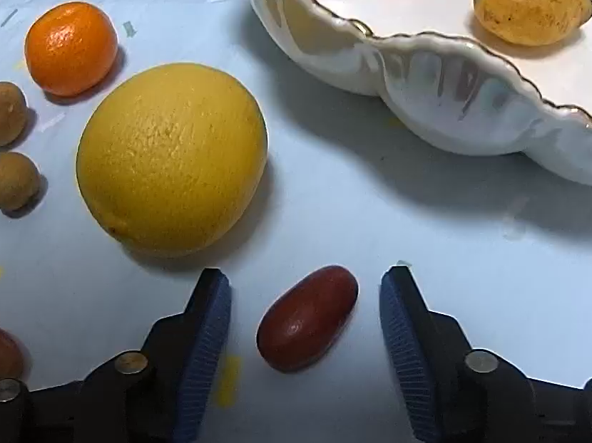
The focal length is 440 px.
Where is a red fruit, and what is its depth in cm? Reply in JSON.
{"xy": [307, 326], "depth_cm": 10.6}
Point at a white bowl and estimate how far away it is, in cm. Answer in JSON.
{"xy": [440, 100], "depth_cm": 10.3}
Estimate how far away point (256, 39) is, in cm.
20.2
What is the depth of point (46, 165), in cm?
15.6
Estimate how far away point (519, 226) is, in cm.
13.6
